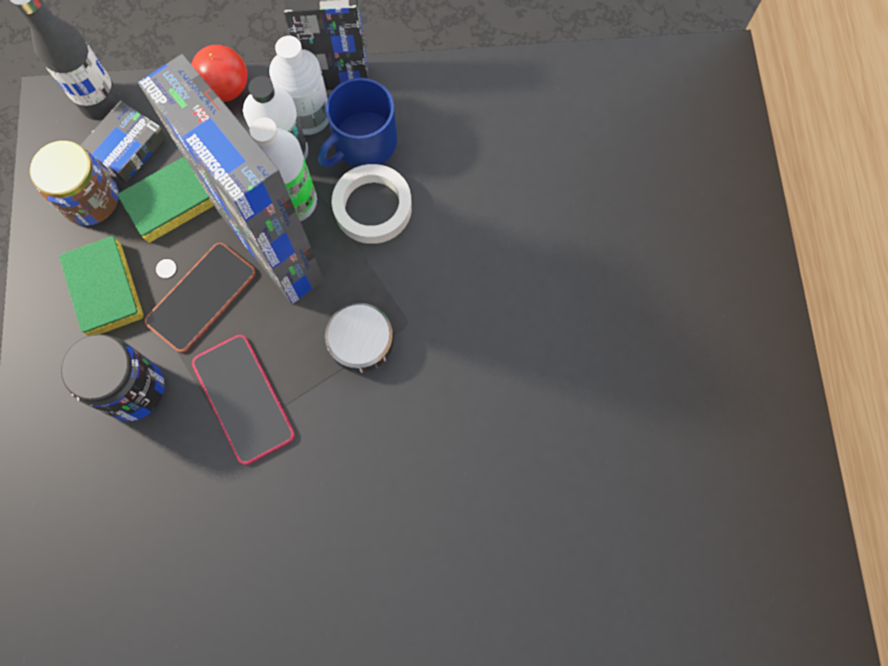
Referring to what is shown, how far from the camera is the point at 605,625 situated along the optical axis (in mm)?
995

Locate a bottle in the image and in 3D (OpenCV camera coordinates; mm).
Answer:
(301, 83), at (-182, -317, 1066)

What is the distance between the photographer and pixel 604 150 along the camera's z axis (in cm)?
117.0

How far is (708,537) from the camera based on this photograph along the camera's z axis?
1023 mm

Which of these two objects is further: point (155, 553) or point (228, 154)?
point (155, 553)

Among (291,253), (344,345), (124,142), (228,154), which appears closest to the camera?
(228,154)

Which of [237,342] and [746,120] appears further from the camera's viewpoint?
[746,120]

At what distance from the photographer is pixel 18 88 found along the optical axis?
2.084m

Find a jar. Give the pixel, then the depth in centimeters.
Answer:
(112, 377), 95.5 centimeters

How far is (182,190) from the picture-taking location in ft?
3.679

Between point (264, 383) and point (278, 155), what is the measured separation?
28.6 cm

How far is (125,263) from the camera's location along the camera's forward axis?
3.648ft

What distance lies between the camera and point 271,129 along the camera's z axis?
38.01 inches

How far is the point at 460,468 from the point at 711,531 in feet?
1.038

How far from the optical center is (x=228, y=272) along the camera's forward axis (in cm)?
111.0

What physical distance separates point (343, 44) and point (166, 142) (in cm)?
28.8

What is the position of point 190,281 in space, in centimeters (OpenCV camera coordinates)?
(-33.5, -6.8, 110.7)

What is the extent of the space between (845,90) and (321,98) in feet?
2.121

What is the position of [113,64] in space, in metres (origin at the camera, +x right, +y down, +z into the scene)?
(-0.829, -0.673, 2.103)
